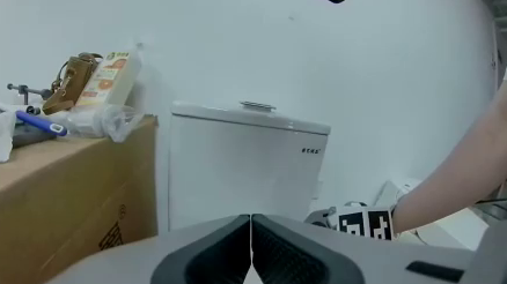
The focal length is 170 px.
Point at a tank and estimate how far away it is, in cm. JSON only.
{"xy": [245, 157], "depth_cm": 35.8}
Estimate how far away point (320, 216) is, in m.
0.307
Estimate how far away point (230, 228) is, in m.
0.089
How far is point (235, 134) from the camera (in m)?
0.345
